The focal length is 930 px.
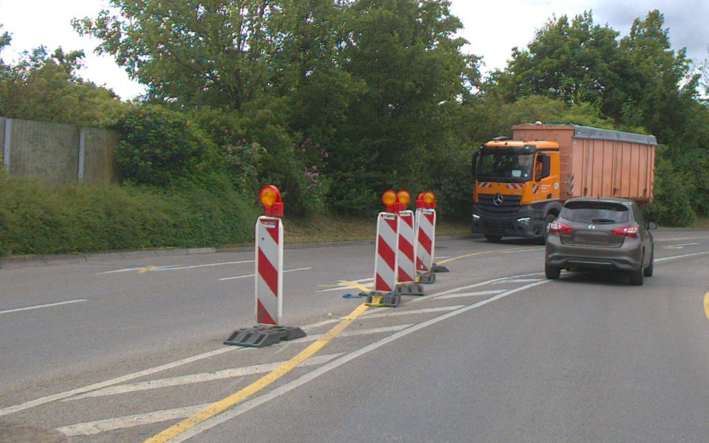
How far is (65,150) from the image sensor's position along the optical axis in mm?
20698

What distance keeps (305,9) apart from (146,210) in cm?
913

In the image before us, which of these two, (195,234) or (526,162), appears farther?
(526,162)

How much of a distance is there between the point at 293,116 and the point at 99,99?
7544mm

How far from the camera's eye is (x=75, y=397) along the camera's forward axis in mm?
6654

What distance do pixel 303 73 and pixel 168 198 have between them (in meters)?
12.1

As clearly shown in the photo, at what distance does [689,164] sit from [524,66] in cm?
1035

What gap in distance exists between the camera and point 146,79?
27391mm

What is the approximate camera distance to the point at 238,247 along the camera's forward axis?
22.3m

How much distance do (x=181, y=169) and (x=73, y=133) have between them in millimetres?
2885

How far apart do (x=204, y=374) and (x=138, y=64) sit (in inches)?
944

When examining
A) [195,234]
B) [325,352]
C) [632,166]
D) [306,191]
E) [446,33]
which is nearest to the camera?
[325,352]

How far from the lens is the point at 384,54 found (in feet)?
98.7

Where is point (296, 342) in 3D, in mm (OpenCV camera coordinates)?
(-543, 1098, 8976)

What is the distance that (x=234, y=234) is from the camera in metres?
22.7

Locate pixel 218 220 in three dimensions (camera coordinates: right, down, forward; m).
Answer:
(-3.15, -0.01, 22.09)

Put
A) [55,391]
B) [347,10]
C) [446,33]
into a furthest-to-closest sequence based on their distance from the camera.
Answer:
[446,33] > [347,10] > [55,391]

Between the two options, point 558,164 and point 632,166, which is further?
point 632,166

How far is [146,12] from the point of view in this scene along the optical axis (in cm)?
2659

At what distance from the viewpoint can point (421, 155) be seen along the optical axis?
35194 millimetres

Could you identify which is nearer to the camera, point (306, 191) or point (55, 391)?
point (55, 391)

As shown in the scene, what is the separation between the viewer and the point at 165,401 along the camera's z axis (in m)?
6.48

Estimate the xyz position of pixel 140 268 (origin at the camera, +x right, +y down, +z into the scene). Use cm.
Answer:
(-376, 78, 1684)
